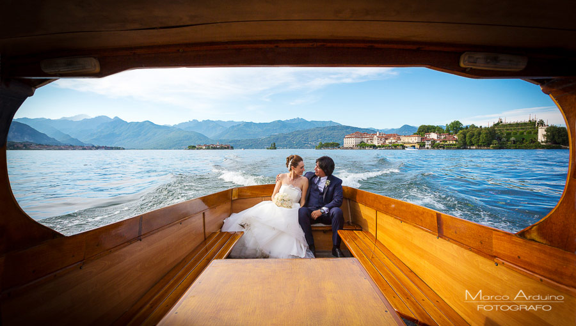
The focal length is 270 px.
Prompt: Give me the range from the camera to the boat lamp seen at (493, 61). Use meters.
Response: 1.098 m

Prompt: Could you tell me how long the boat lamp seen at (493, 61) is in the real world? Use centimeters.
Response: 27.0 cm

